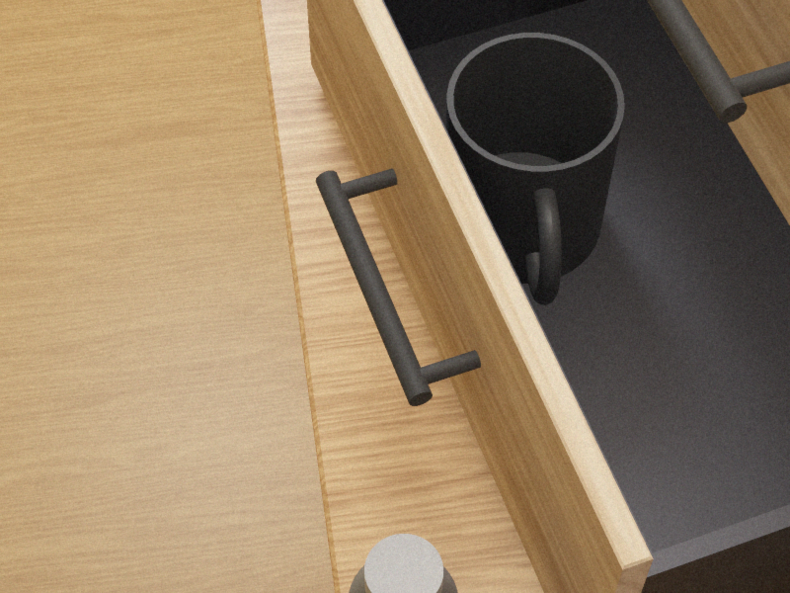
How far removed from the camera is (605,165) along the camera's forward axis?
0.716 meters

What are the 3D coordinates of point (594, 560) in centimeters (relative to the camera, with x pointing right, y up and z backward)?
(7.5, -9.9, -58.9)

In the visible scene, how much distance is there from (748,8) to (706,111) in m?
0.234

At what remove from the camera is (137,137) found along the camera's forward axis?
6.250 ft

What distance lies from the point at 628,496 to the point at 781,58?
22.3 cm

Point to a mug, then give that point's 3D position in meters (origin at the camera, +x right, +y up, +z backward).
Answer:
(538, 125), at (0.072, 0.086, -0.789)

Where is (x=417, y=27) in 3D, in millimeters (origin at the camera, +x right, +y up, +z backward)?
(12, 144, -837)

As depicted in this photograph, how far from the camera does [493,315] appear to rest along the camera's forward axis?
0.627 metres

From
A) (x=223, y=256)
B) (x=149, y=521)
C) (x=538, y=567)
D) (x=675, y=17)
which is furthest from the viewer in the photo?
(x=223, y=256)

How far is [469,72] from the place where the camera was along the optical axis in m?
0.734

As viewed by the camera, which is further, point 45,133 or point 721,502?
point 45,133

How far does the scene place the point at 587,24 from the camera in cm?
86.1

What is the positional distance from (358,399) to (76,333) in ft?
3.492

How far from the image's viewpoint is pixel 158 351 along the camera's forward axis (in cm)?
174.7

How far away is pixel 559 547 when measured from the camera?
2.086ft

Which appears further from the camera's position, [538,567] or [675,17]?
[538,567]

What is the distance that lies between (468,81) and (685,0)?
126mm

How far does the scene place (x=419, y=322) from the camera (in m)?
0.773
